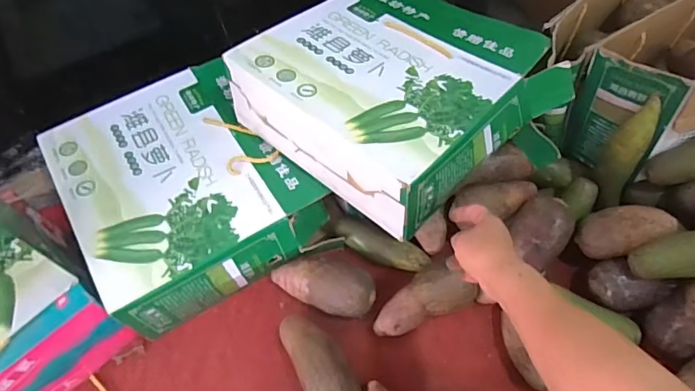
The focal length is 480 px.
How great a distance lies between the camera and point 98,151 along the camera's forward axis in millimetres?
801

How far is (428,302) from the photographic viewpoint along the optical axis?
2.316 ft

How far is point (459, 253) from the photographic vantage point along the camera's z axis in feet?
1.63

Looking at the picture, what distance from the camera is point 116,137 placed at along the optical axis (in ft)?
2.67

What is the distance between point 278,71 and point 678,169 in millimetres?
612

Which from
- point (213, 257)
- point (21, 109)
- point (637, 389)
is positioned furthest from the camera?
point (21, 109)

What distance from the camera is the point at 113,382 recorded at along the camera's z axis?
0.76 metres

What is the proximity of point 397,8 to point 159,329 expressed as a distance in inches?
25.05

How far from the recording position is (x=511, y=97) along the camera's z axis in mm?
649

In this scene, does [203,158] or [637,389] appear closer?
[637,389]

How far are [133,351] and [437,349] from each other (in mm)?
469

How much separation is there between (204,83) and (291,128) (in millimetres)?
272

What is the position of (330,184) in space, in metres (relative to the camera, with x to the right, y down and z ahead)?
(-0.023, -0.017, 0.702)

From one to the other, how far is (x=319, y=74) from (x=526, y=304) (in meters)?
0.43

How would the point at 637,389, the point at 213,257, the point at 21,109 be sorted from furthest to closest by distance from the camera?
the point at 21,109 → the point at 213,257 → the point at 637,389

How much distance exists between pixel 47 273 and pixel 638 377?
0.67 metres

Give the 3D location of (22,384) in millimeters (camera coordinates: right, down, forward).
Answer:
(-421, 245, 673)

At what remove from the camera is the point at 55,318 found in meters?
0.67

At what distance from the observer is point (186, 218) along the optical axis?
73.5 centimetres

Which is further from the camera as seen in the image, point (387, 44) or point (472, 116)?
point (387, 44)

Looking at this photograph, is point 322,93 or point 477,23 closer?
point 322,93

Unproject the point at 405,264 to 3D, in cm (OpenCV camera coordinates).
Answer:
(9.5, 11.2, 77.3)

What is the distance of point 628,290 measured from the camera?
66.7 cm
